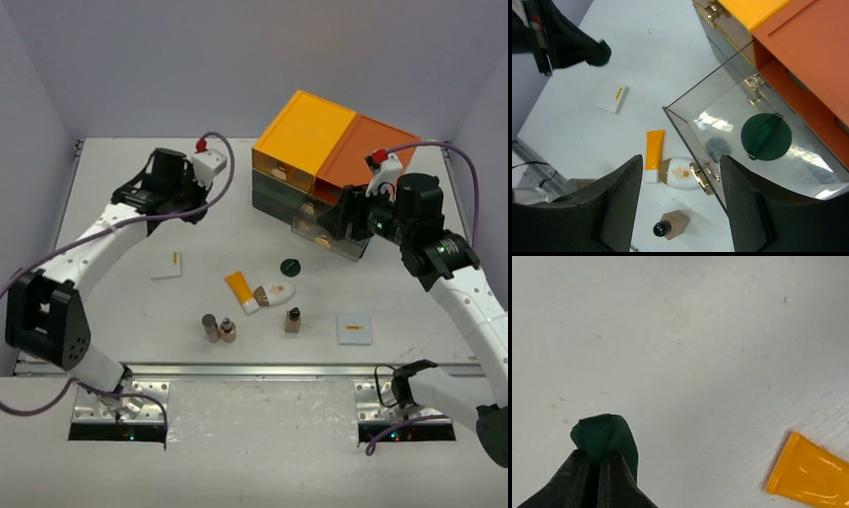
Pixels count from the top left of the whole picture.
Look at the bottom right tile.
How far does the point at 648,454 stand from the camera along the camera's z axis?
31.3 cm

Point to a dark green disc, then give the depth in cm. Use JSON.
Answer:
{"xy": [605, 439], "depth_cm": 13.0}

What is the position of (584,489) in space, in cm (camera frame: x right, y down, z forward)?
(-2.4, 2.7, 10.6)

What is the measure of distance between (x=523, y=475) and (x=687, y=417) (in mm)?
127

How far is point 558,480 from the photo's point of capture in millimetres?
107

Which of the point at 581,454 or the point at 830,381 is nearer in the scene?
the point at 581,454

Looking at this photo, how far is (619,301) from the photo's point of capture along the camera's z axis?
0.314 m

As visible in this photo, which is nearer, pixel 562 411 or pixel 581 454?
pixel 581 454

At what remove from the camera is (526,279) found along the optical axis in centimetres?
31.0

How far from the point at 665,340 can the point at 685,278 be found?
0.150ft

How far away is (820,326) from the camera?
0.321m

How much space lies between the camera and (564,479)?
108 millimetres

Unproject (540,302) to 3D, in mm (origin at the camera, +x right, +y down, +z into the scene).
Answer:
(-101, -57, 310)

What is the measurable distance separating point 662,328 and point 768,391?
0.281 ft

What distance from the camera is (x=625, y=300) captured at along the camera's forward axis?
0.314 metres

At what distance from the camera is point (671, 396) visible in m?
0.314

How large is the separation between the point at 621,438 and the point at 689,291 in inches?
7.85
